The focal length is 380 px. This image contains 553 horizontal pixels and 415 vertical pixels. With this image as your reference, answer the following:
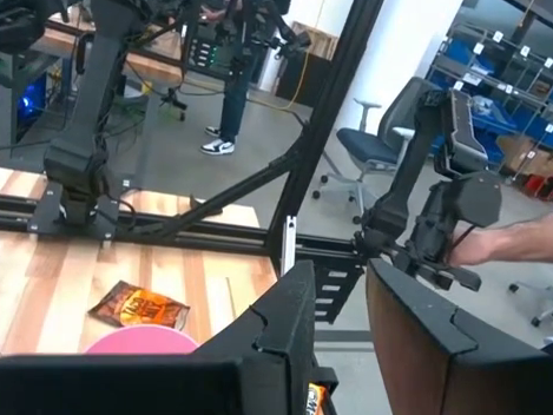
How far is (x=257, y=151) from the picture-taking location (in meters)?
3.607

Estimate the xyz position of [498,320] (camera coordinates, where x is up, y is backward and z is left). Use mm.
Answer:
(-745, -2389, -1465)

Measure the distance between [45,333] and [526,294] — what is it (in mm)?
3259

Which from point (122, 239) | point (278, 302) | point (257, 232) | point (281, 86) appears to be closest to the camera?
point (278, 302)

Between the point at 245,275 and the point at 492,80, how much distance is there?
4.955 m

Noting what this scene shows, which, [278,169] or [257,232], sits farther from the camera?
[257,232]

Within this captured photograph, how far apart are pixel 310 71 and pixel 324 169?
152.4cm

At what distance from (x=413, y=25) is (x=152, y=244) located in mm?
3567

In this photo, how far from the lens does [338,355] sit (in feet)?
5.674

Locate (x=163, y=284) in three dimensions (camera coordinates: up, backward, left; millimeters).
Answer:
(-129, -653, 187)

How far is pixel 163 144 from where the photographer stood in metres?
3.079

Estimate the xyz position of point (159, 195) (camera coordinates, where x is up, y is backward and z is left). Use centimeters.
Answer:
(2.7, -87.7, 25.8)

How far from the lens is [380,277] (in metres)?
0.089

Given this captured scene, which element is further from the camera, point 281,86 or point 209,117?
point 281,86

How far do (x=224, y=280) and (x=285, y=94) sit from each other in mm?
4296

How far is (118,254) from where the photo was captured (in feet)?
2.237

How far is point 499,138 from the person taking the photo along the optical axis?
4966 mm

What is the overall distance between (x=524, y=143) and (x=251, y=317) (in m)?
5.990

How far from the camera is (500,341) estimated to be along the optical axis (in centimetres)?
5.9

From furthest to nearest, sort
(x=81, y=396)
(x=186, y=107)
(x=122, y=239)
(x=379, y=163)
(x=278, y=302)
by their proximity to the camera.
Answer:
(x=186, y=107)
(x=379, y=163)
(x=122, y=239)
(x=278, y=302)
(x=81, y=396)

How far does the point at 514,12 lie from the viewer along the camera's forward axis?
4.312 meters

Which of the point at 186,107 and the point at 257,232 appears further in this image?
the point at 186,107

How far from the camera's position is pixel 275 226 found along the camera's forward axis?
30.94 inches
